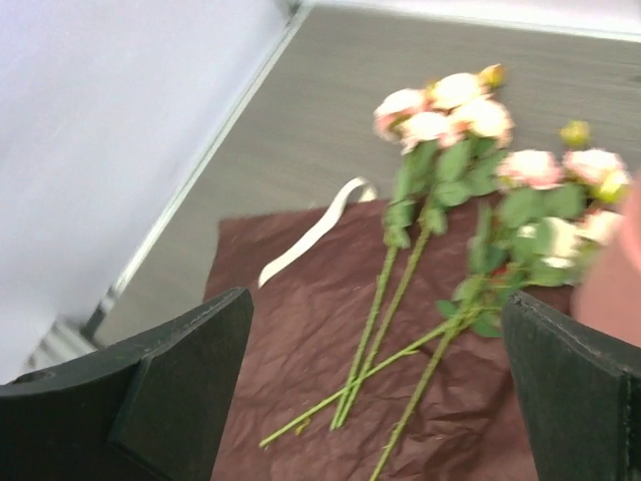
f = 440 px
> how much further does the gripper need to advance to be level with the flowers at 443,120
I'd say 39.3cm.
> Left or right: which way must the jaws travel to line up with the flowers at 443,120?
Right, as far as I can tell.
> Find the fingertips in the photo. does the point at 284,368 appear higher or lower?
The point at 284,368 is lower in the photo.
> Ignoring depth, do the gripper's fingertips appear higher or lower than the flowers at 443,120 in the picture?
In the picture, the gripper's fingertips appear lower than the flowers at 443,120.
